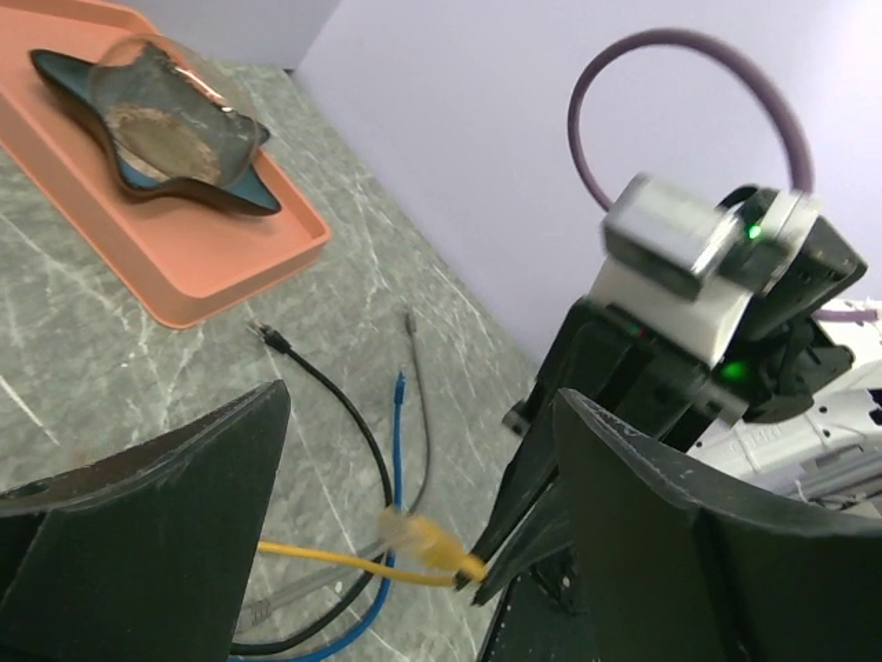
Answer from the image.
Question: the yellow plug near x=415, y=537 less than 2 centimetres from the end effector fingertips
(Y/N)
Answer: N.

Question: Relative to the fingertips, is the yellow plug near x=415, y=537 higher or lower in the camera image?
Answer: Lower.

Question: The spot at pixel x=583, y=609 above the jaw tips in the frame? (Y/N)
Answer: N.

